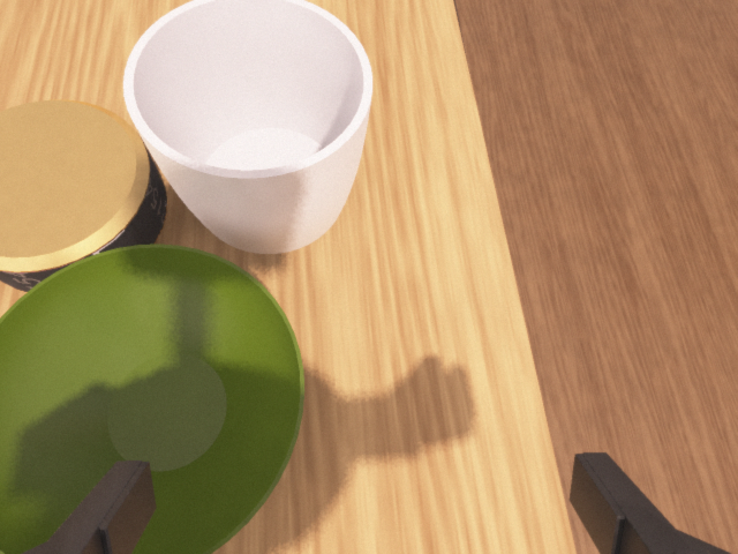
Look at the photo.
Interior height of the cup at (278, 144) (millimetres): 72mm
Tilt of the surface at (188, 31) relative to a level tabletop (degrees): 89°
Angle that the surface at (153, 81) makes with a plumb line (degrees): 1°
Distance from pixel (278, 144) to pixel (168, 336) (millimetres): 113mm
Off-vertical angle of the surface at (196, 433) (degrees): 90°
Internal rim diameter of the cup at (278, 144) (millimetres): 84mm
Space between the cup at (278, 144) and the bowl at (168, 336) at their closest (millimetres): 15mm
